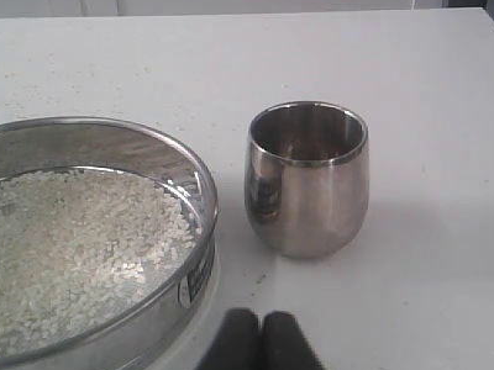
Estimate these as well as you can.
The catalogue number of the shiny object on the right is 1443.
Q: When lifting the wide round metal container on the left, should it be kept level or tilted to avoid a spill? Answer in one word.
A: Level
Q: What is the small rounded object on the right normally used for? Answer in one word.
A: Drinking
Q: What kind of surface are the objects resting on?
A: They are resting on a plain, white, flat surface.
Q: Determine whether the small rounded steel cup located at x=306, y=179 is wider than 40 mm. Yes or no?
A: yes
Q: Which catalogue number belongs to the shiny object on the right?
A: Number 1443
